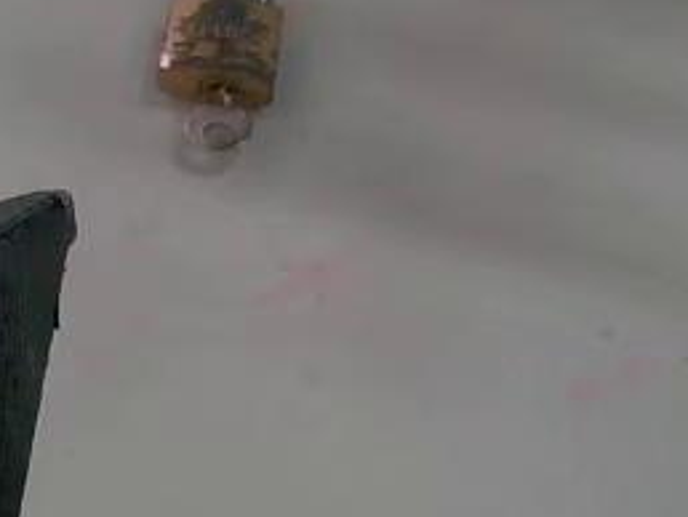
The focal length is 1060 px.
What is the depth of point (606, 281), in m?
0.189
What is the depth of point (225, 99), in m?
0.203
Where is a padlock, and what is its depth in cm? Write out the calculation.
Position in the image: (220, 35)
Endpoints: (170, 20), (278, 38)
Size in pixels = √((278 − 170)² + (38 − 20)²) = 109 px
True size ≈ 2.1 cm
Depth = focal length × true size ÷ size in pixels = 1060 × 2.1 ÷ 109 = 20.4 cm
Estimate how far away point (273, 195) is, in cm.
19.2
